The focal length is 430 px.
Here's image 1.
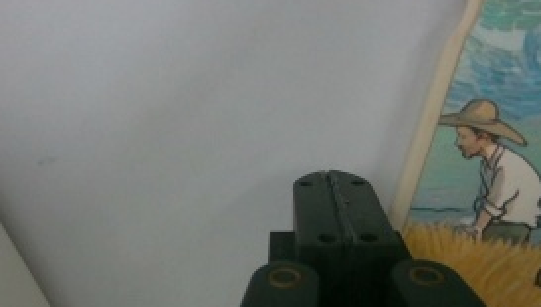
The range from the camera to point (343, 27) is 12.2 cm.
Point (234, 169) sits 12.2 cm from the camera.
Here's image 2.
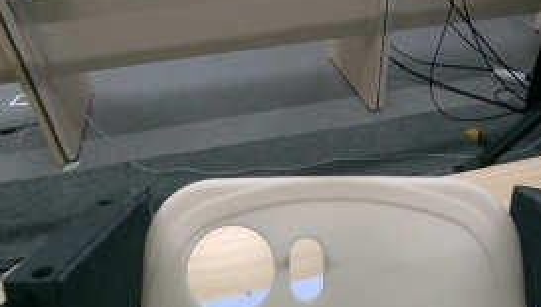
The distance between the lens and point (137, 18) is 143.2 cm.
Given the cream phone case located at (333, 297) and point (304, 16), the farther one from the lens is point (304, 16).
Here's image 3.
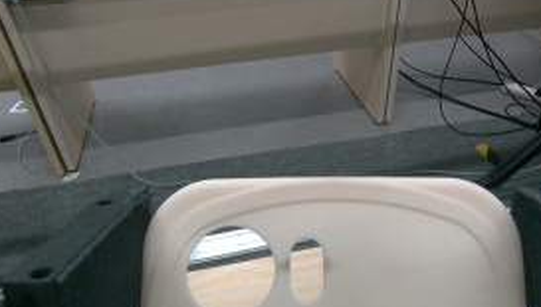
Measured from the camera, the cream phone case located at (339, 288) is 8.8 cm away.
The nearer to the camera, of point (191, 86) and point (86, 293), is point (86, 293).
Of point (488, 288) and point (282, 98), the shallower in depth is point (488, 288).
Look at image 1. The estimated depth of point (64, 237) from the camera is 13.2 cm.
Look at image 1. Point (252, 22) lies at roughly 12.9 cm from the camera.
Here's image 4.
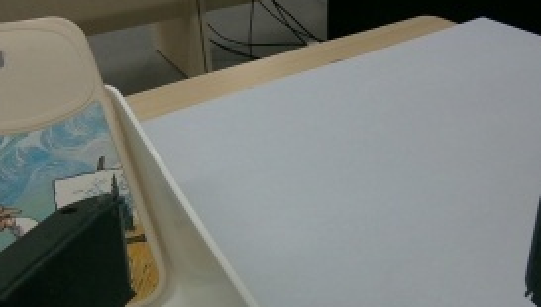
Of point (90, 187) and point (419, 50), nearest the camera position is point (90, 187).
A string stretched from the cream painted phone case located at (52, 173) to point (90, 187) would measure 2.0 cm.
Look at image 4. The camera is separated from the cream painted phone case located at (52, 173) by 23.2 cm.
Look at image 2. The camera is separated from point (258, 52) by 234.5 cm.
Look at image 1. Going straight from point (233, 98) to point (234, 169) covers 2.1 cm.
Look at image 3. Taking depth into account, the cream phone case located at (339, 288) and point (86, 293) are 4.8 cm apart.
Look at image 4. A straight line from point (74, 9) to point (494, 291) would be 161.7 cm long.
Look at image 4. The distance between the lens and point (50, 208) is 22.9 cm.
